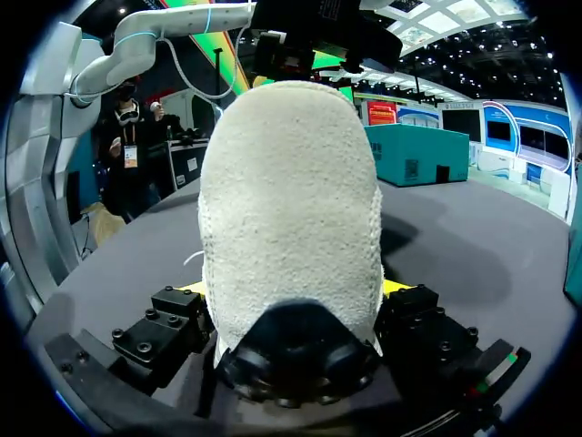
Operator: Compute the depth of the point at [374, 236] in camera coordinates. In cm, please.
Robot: 6 centimeters.
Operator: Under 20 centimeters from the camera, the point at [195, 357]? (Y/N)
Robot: Y.
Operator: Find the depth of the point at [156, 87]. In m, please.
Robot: 3.60 meters.
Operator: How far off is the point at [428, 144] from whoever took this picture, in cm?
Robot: 35 centimeters.
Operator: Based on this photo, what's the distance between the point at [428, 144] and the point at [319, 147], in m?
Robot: 0.44 meters.
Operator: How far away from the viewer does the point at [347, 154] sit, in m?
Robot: 0.06 meters.
